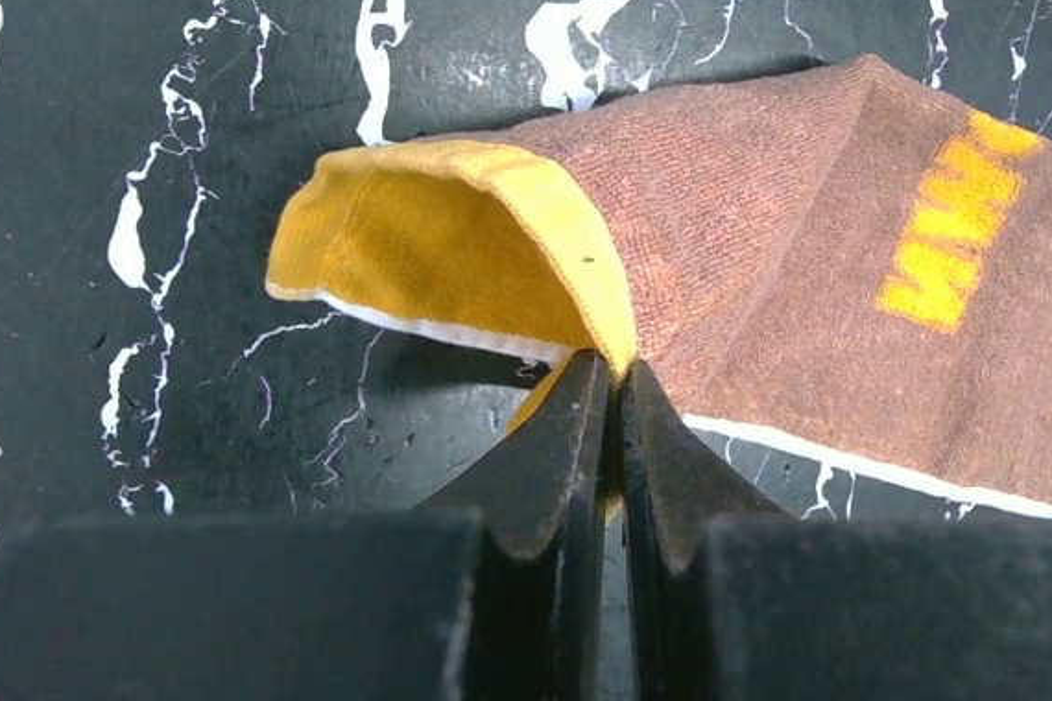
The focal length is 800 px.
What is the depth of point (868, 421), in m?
0.281
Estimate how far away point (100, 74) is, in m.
0.201
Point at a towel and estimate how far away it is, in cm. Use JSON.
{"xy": [912, 303], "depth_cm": 27.8}
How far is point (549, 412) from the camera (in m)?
0.109
